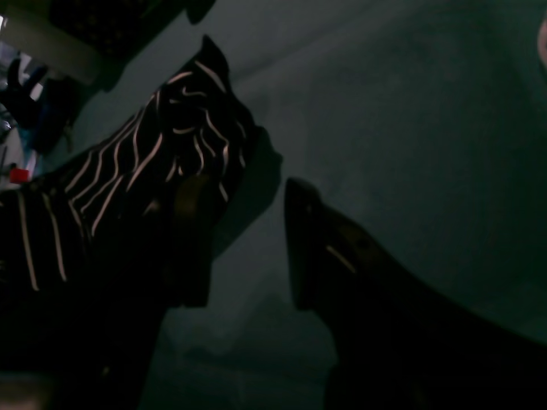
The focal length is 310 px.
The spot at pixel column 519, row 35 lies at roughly 17.5 centimetres from the camera.
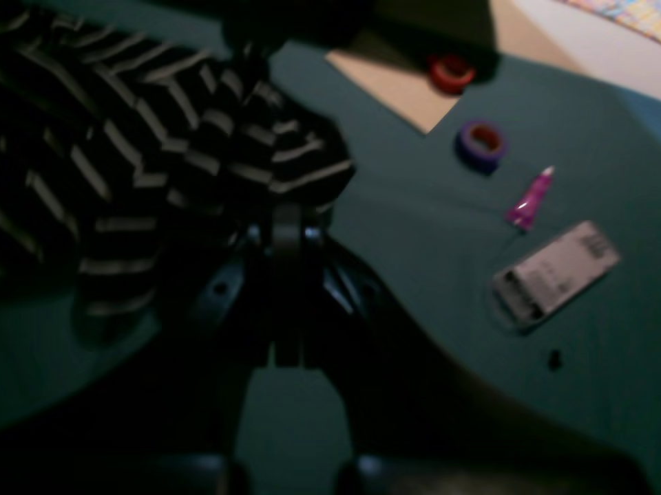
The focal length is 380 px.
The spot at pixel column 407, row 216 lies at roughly 35.1 centimetres from the camera.
